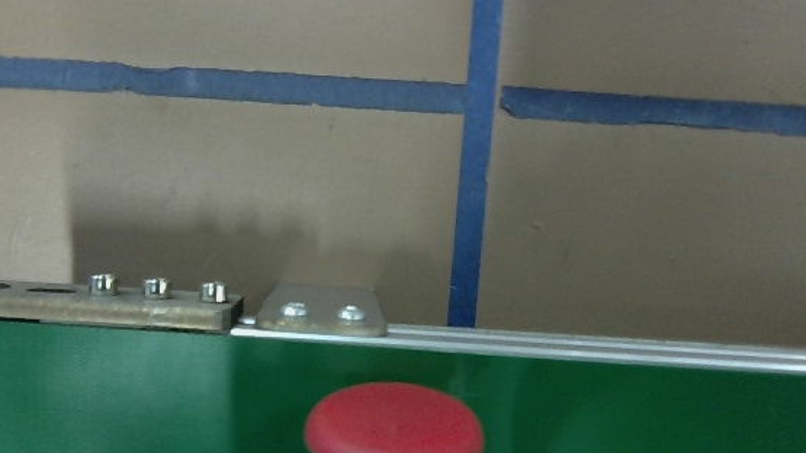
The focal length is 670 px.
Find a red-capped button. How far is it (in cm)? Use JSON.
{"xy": [394, 436], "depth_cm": 15.0}
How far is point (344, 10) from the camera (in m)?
0.225
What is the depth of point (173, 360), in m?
0.170
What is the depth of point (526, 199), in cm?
23.4
